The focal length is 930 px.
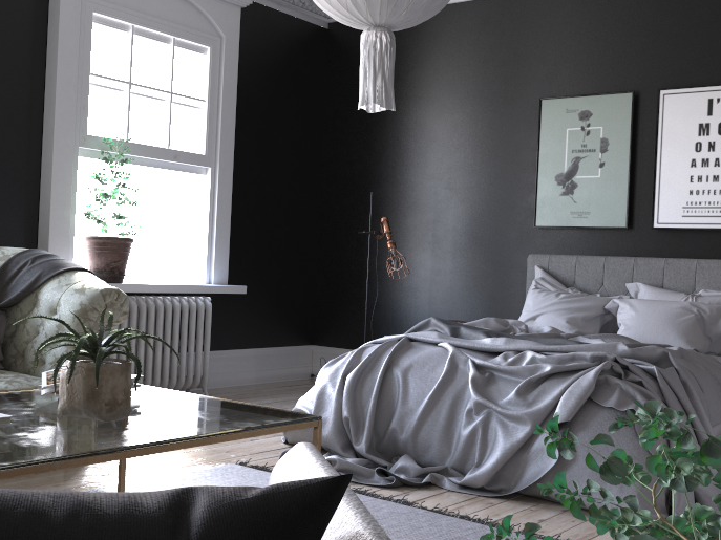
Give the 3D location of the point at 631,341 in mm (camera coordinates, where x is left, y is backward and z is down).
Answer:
(-1804, -6308, 476)

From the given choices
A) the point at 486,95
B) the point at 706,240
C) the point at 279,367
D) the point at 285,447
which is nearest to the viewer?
the point at 285,447

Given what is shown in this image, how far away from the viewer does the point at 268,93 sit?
8524 millimetres

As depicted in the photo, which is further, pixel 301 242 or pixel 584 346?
pixel 301 242

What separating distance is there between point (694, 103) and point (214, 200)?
3.87m

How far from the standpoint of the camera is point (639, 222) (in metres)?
7.35

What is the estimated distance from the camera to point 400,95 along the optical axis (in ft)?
28.5

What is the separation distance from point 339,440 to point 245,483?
2.42 ft

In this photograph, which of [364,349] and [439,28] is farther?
[439,28]

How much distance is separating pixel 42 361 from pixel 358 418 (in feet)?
5.86

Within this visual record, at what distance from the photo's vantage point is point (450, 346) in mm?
5282

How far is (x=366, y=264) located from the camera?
885 centimetres

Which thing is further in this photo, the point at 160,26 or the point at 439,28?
the point at 439,28

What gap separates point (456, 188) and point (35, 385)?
4.57 metres

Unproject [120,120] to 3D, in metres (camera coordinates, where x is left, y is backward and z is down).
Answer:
(1.84, -7.04, -1.15)

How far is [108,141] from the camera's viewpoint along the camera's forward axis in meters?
6.93

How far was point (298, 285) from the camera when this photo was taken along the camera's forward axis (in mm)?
8995

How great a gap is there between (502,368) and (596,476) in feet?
2.66

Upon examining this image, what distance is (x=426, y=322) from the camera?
238 inches

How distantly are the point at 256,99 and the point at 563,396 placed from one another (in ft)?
15.5

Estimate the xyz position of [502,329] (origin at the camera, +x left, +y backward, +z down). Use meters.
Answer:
(-0.95, -6.33, 0.40)

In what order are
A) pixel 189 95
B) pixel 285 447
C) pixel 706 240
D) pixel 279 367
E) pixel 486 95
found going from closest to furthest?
pixel 285 447
pixel 706 240
pixel 189 95
pixel 486 95
pixel 279 367

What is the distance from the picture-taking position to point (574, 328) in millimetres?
6818
